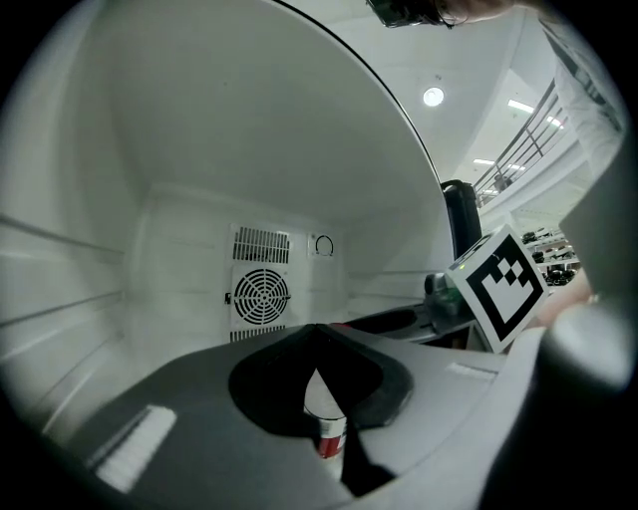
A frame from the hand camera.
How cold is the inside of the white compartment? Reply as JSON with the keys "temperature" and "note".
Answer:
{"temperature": null, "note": "The photo can't show how cold it is inside."}
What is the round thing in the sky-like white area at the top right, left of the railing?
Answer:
A ceiling light
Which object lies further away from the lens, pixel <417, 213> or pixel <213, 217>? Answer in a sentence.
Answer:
Pixel <417, 213> is further away.
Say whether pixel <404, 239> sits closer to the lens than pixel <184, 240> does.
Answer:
nope
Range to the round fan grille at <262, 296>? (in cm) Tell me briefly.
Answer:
20.3 cm from the camera.
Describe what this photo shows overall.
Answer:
A wide-angle view looks into a white, fridge-like compartment with vents on its back wall, while dark gripper parts fill the lower part of the picture. Between them is a small red and white item. On the right, a person is partly visible near a cube with a black and white pattern, in a bright indoor space with railings.
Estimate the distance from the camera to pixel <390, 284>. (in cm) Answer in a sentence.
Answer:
That's 24.0 cm.
